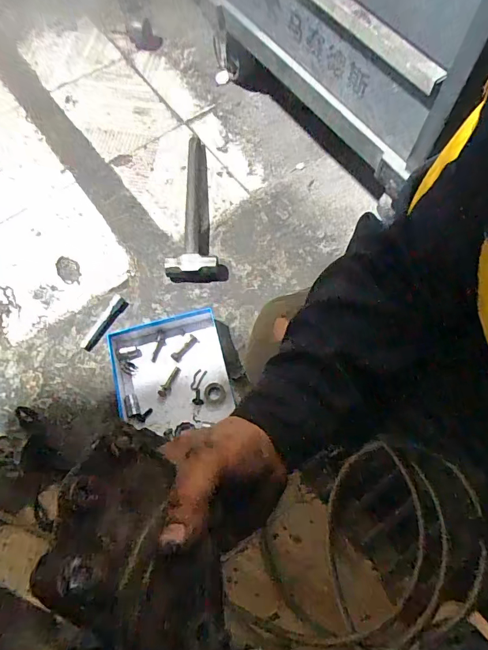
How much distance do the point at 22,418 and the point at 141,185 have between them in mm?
601

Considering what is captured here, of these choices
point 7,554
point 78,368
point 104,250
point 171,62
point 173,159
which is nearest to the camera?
point 7,554

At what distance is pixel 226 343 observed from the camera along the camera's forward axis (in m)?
0.831

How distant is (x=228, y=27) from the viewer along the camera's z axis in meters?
1.123

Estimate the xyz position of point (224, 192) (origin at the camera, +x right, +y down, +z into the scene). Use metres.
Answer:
(-0.047, -0.323, 1.000)

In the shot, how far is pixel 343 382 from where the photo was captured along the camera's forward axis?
347 millimetres

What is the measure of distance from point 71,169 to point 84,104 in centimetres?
26.2

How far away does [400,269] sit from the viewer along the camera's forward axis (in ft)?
1.110

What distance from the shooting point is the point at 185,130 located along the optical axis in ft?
3.597

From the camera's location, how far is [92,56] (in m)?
1.413

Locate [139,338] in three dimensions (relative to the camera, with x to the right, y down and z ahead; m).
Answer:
(-0.209, 0.027, 0.826)

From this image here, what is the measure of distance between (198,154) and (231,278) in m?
0.372

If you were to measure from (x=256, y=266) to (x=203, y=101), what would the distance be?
1.932 feet

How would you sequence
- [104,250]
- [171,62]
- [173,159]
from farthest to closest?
1. [171,62]
2. [173,159]
3. [104,250]

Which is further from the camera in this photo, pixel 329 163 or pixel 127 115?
pixel 127 115

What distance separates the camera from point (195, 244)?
926 mm

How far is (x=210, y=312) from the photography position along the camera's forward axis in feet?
2.694

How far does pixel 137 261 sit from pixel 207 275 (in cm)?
17.4

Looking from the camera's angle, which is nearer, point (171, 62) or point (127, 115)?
point (127, 115)

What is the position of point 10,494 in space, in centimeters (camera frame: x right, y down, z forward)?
(-42.6, 30.9, 75.1)

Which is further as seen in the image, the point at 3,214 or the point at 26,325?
the point at 3,214

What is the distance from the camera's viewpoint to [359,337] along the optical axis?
353 mm

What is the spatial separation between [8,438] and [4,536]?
0.539 ft
